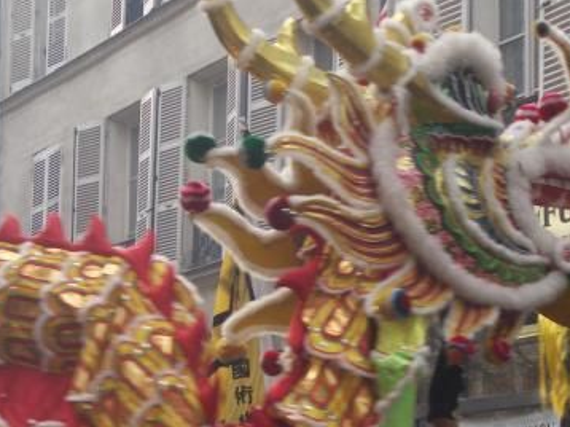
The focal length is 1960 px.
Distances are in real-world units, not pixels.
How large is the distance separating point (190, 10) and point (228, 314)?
11400 millimetres

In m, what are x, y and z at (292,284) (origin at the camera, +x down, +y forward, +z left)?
(0.16, 4.42, -0.02)

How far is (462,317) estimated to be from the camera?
4.38 metres

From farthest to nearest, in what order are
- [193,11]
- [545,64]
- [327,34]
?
[193,11]
[545,64]
[327,34]

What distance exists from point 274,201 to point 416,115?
378mm

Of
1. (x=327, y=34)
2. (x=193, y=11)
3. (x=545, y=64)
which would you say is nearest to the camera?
(x=327, y=34)

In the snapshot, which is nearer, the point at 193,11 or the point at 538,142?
the point at 538,142

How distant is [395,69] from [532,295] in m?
0.60

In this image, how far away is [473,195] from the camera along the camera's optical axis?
175 inches

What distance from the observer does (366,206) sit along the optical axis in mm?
4392

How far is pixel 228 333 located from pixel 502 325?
0.65 meters

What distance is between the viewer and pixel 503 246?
14.6 ft

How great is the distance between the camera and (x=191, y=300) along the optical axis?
455 cm

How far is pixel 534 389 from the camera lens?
37.8 feet

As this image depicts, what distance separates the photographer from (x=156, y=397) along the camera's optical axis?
4279 millimetres

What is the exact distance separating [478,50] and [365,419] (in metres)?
0.90

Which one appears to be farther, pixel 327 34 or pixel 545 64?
pixel 545 64

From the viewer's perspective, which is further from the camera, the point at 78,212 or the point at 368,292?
the point at 78,212

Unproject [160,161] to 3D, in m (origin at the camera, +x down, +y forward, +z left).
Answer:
(-0.44, 16.54, 1.05)

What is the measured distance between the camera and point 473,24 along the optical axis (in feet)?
41.1

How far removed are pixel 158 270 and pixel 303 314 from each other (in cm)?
38

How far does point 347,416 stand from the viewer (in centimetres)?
424

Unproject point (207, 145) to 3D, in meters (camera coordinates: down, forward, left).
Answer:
(-0.16, 4.55, 0.18)
